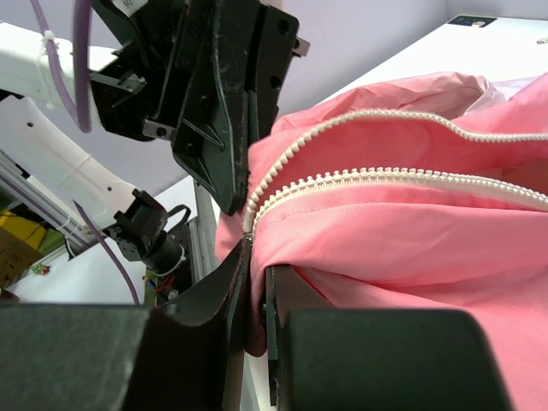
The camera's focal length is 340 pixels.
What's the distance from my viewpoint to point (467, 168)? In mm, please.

171 millimeters.

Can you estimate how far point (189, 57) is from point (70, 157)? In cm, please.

32.9 centimeters.

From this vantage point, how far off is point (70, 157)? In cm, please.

43.8 centimeters.

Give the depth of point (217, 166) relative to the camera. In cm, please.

18.1 centimeters.

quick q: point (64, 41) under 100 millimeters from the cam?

No.

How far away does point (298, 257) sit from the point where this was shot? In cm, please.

11.1 centimeters.

